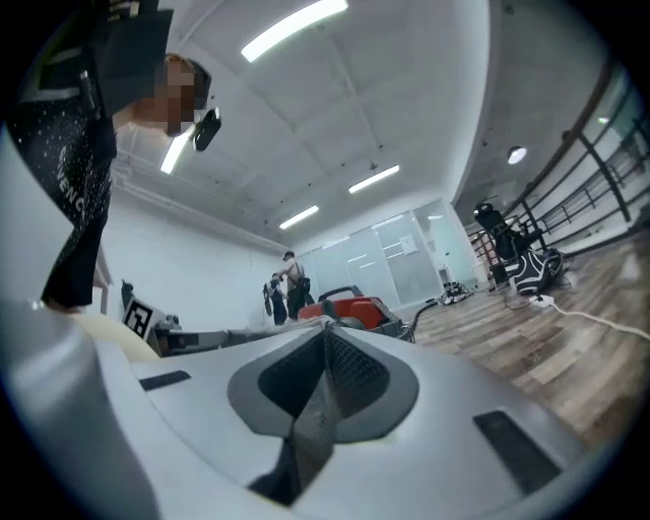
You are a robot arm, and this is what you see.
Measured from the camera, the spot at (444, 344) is 2.6 ft away.
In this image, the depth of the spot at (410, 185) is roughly 13.7 ft.
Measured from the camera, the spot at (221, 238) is 13.5 ft away.
